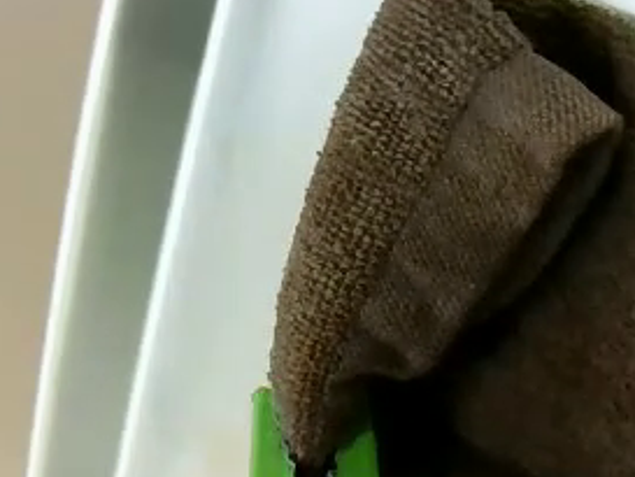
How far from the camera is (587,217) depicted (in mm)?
121

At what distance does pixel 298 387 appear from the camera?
12.3 cm

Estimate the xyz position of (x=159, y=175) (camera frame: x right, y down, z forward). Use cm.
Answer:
(-4.3, -1.7, 23.1)

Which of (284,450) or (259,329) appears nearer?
(284,450)

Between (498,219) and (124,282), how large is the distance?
15.2cm

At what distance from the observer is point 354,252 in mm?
119

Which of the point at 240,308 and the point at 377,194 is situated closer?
the point at 377,194

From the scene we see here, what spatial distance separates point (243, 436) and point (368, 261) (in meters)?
0.115

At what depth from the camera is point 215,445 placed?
0.753 ft

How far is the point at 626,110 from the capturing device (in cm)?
11.8

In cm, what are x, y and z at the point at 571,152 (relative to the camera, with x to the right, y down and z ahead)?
(3.4, -1.1, 11.0)

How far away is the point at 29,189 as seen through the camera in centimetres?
32.2

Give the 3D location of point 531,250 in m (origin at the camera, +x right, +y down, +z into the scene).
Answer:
(0.031, 0.002, 0.120)

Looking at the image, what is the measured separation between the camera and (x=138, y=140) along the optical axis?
0.225 metres

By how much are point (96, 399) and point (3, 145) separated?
140 millimetres

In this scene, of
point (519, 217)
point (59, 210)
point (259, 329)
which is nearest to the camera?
point (519, 217)

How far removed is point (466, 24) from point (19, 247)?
263mm

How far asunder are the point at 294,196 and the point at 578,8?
8.8cm

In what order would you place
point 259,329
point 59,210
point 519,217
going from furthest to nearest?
1. point 59,210
2. point 259,329
3. point 519,217

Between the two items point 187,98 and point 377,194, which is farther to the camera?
point 187,98

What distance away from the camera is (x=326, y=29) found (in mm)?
189

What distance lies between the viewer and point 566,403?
12.5 centimetres

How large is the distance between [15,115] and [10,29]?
0.037 metres
